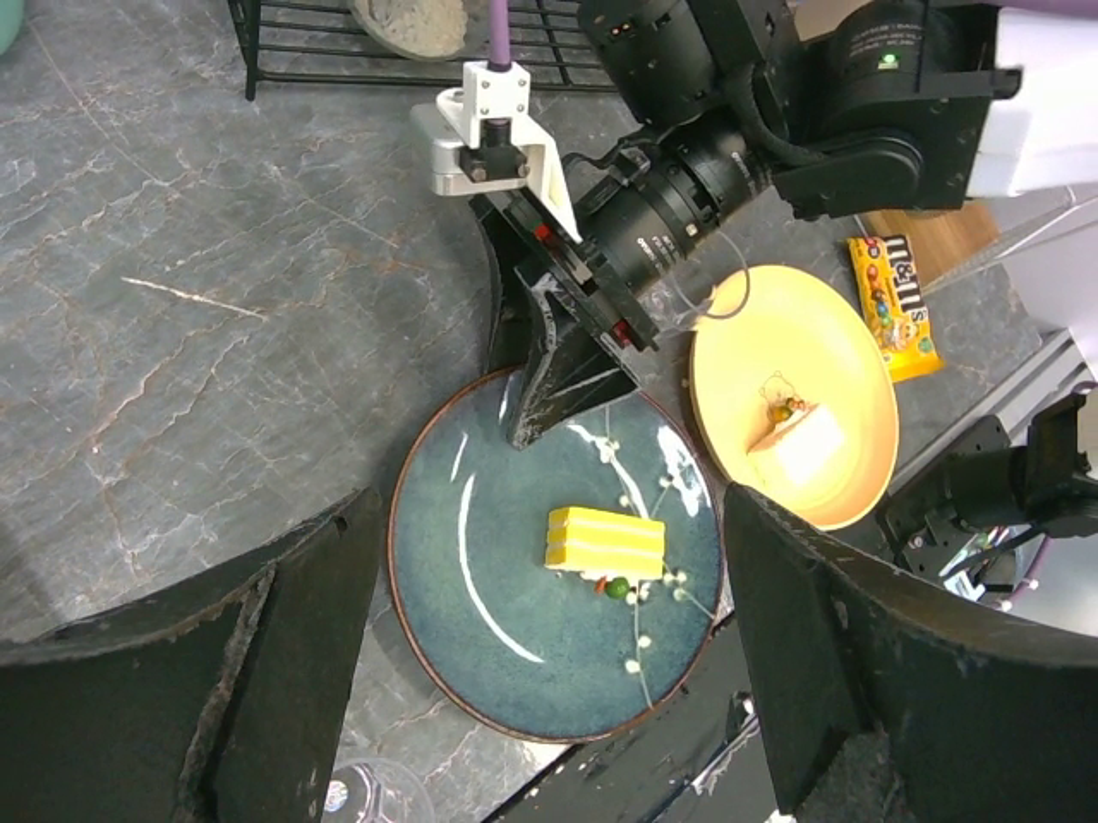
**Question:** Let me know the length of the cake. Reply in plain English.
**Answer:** close to 7.2 cm

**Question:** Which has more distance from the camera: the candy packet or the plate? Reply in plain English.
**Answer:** Looks like the candy packet.

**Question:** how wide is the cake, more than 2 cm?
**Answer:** Yes.

